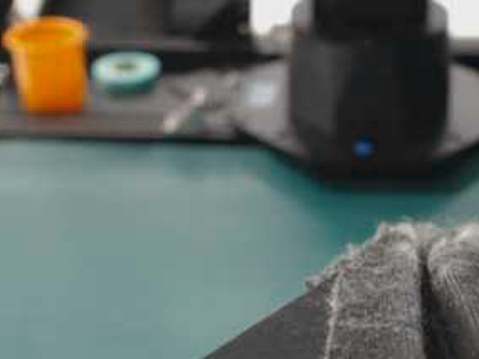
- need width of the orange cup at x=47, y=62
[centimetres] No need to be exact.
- 6 centimetres.
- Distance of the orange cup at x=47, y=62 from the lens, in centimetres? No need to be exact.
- 86 centimetres.
